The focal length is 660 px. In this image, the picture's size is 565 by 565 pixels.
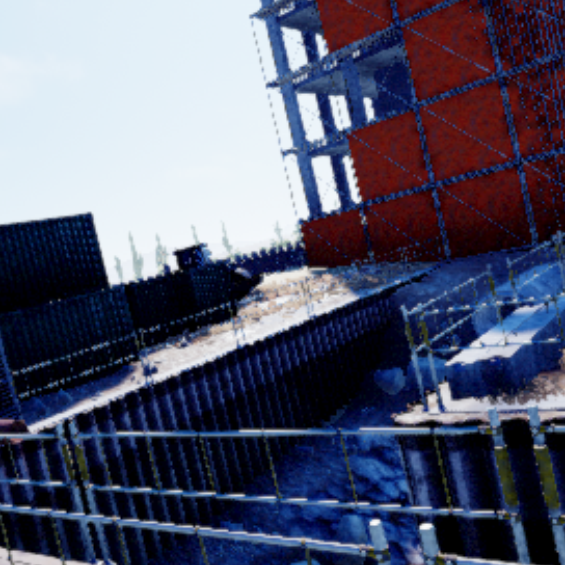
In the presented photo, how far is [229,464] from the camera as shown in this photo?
18.2 meters

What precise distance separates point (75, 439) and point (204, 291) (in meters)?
20.6

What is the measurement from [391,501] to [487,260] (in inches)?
618

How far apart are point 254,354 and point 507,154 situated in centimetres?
1890

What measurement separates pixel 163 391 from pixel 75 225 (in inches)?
304

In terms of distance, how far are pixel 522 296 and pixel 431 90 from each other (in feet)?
47.1

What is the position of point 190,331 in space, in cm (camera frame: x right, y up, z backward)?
(-383, -201, -2643)

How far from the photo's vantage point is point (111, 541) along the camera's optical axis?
47.3 ft

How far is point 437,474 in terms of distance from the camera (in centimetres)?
876

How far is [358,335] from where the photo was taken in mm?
25163

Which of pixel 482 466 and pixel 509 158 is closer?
pixel 482 466

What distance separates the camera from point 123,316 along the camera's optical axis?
67.3 feet

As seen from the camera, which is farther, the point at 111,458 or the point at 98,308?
the point at 98,308

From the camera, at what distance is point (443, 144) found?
34.4 metres

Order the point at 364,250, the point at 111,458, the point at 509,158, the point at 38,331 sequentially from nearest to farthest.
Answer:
the point at 111,458 < the point at 38,331 < the point at 509,158 < the point at 364,250

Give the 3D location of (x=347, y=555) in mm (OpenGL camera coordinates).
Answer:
(1500, -6692, -16369)

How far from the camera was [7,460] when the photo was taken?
12.6 meters

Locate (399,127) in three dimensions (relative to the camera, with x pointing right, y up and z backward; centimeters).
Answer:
(562, 772, -3534)

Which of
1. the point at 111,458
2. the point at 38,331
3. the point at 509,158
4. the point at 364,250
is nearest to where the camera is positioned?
the point at 111,458

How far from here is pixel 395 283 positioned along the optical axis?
94.6 ft

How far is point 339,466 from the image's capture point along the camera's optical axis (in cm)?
1989

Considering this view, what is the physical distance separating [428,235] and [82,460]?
31.1 m

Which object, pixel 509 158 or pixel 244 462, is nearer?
pixel 244 462
